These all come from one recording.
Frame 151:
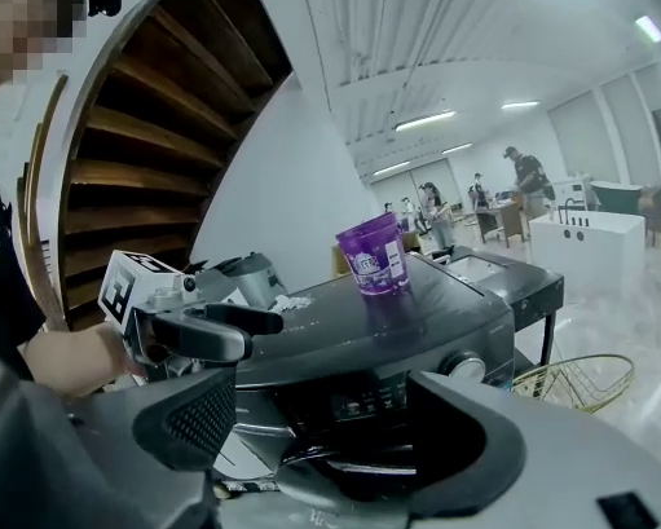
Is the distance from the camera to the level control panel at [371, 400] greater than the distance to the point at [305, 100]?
No
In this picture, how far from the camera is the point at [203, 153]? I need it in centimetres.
121 cm or so.
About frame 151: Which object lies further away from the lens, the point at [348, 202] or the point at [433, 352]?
The point at [348, 202], by depth.
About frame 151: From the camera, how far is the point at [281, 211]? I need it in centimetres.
About 157 cm.
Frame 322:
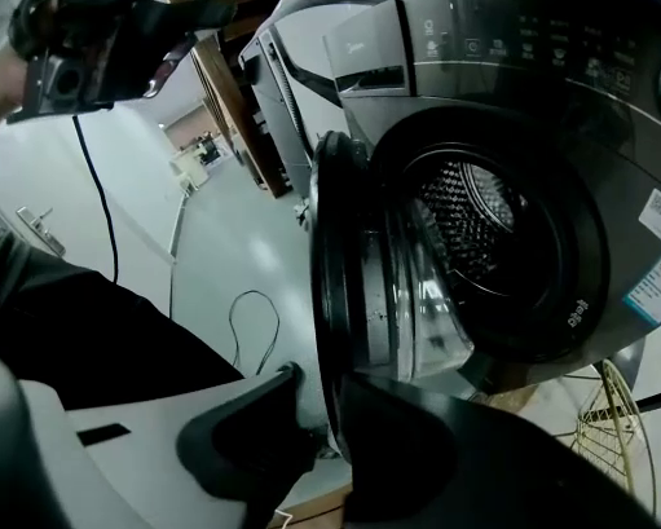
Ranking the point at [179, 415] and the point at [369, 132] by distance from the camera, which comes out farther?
That would be the point at [369, 132].
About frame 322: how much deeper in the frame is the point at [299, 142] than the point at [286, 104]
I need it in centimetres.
Roughly 12 cm farther from the camera.
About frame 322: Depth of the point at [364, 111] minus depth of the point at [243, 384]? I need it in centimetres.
Just about 24 cm.
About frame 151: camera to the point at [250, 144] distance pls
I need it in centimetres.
About 145 cm from the camera.
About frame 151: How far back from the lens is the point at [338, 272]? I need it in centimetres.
Approximately 107 cm.
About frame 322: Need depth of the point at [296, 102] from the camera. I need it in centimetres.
60 cm, roughly.
